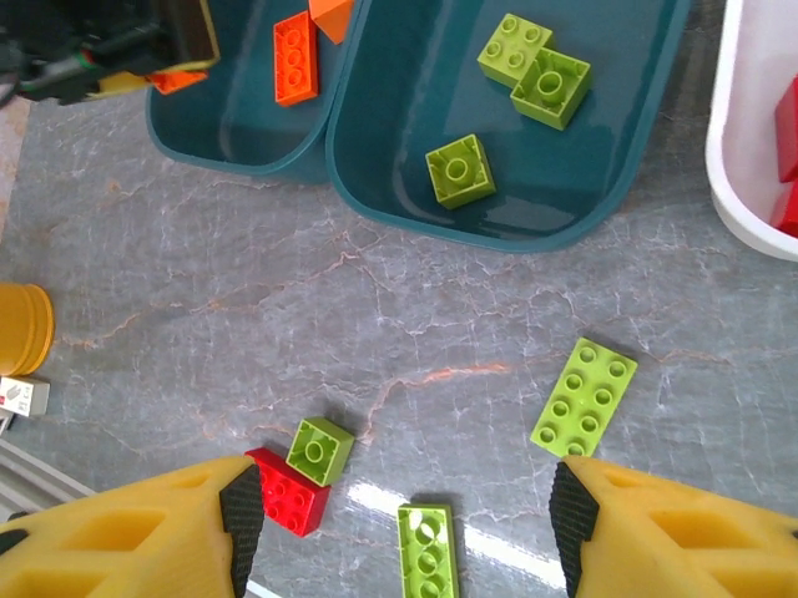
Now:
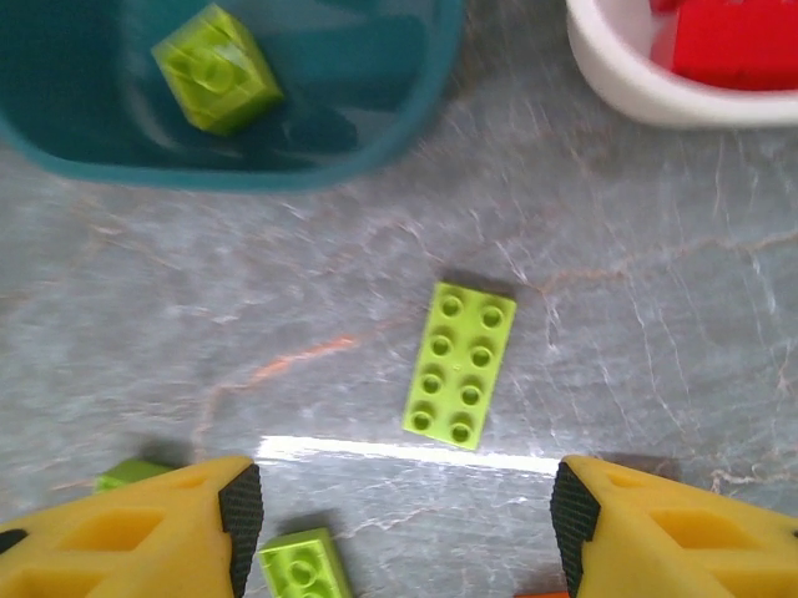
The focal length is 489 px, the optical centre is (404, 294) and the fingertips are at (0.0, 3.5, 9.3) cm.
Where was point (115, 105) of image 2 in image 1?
[384, 178]
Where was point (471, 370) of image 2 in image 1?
[593, 406]
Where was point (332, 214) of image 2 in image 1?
[510, 275]
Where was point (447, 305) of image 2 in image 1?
[583, 354]
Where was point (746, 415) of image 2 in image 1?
out of view
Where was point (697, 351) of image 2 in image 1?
[785, 436]
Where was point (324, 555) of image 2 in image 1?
[445, 524]
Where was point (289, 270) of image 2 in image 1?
[470, 308]
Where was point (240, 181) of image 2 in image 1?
[459, 237]
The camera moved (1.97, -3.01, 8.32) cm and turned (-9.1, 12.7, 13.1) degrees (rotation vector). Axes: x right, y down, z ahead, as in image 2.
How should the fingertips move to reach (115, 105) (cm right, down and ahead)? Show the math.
Match in image 1: (384, 178)
Lens distortion: small
Corrected for the turn = (384, 178) rotated by (9.1, -12.7, -13.1) degrees = (231, 107)
Shift in x = 231 - 115 = 116 px
Pixels from centre = 231 - 404 = -173 px
Depth = (focal length × move right - pixels from centre × move ahead) / shift = (489 × 1.97 - (-173) × 8.32) / 116 = (963.33 - (-1439.36)) / 116 = 2402.69 / 116 = 20.7 cm
Right of the camera ≈ -12.4 cm
Down from the camera ≈ -8.1 cm
Offset = (right, down, depth) - fingertips = (-12.4, -8.1, 20.7) - (0.0, 3.5, 9.3) = (-12.4, -11.6, 11.4) cm
Between the fingers? no
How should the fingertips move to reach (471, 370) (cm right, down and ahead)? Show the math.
Match in image 1: (593, 406)
Lens distortion: small
Corrected for the turn = (593, 406) rotated by (9.1, -12.7, -13.1) degrees = (485, 292)
Shift in y = 292 - 370 = -78 px
Pixels from centre = 292 - 294 = -2 px
Depth = (focal length × move down - pixels from centre × move ahead) / shift = (489 × (-3.01) - (-2) × 8.32) / (-78) = (-1471.89 - (-16.64)) / (-78) = -1455.25 / (-78) = 18.7 cm
Right of the camera = (x - centre x) × depth / focal length = (471 - 404) × 18.7 / 489 = 2.6 cm
Down from the camera = (y - centre y) × depth / focal length = (370 - 294) × 18.7 / 489 = 2.9 cm
Offset = (right, down, depth) - fingertips = (2.6, 2.9, 18.7) - (0.0, 3.5, 9.3) = (2.6, -0.6, 9.4) cm
Between the fingers? no
